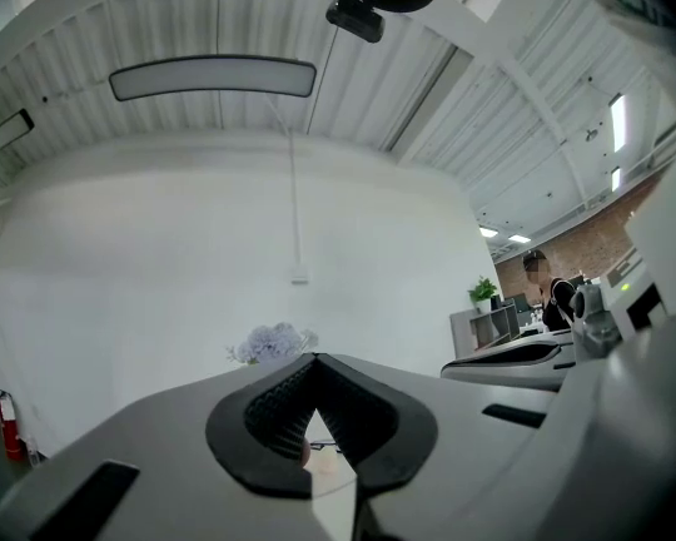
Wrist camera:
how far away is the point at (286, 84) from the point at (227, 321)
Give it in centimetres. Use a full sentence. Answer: The distance separating the point at (227, 321) and the point at (286, 84) is roughly 126.6 cm.
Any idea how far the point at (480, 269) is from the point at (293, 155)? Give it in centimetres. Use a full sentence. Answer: The actual distance between the point at (480, 269) and the point at (293, 155) is close to 191.6 cm.
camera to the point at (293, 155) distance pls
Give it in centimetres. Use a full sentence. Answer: The distance between the lens and the point at (293, 155) is 126.3 cm.
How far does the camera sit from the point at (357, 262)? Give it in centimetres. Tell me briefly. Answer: The scene depth at the point at (357, 262) is 113.3 cm.
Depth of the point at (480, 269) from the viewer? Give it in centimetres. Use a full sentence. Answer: The point at (480, 269) lies at roughly 159.5 cm from the camera.
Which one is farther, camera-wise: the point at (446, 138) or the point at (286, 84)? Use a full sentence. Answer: Between the point at (446, 138) and the point at (286, 84), the object deeper in the scene is the point at (446, 138).
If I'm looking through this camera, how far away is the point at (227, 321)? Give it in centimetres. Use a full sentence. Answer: The estimated depth of the point at (227, 321) from the camera is 78.4 cm.
